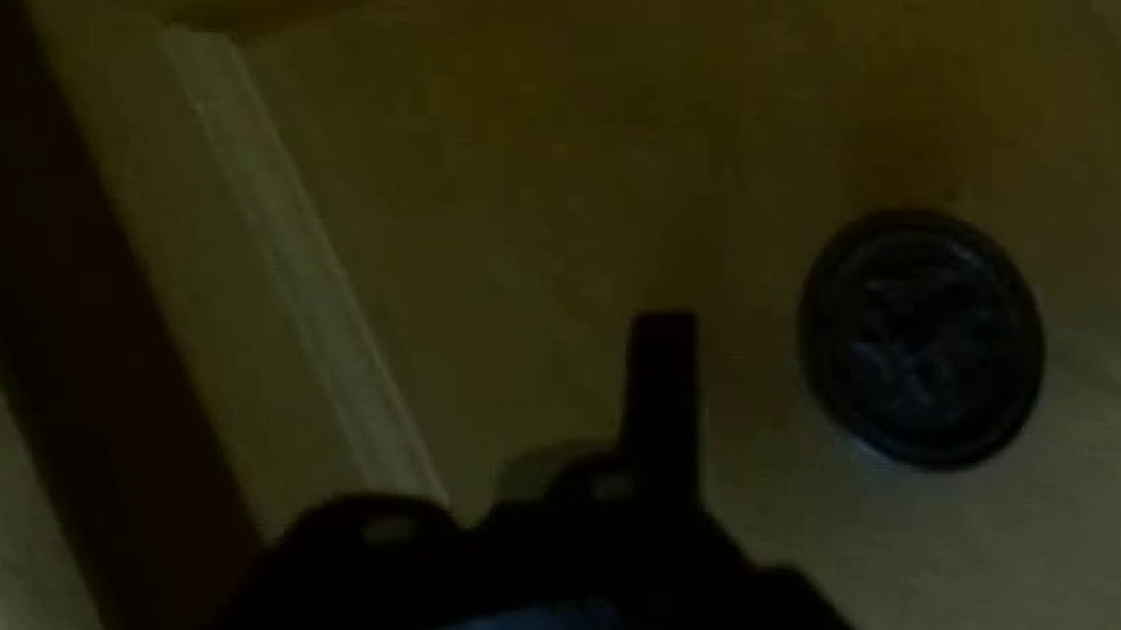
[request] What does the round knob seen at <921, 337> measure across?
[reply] roughly 2.9 centimeters
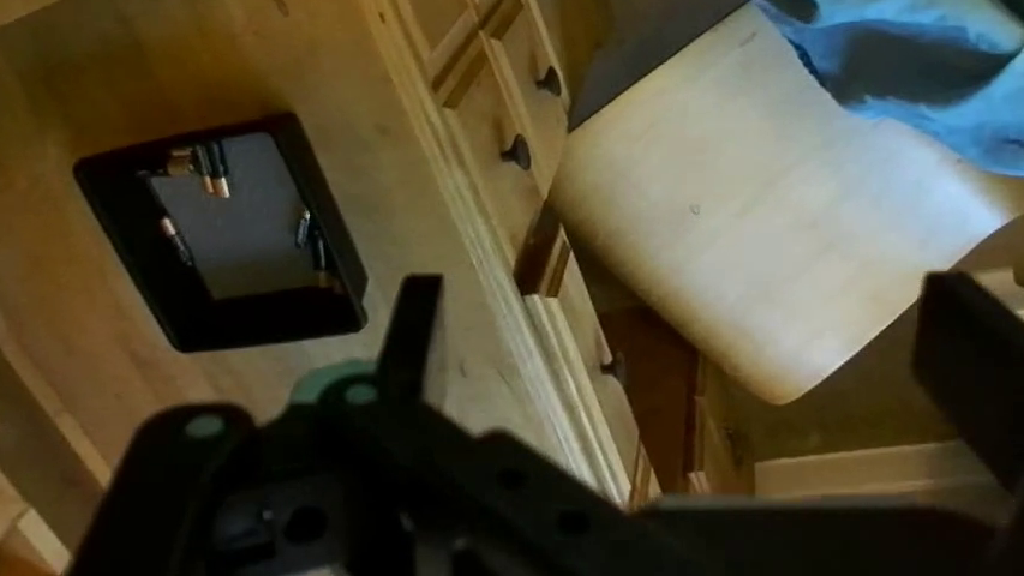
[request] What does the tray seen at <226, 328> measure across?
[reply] roughly 17.4 centimeters
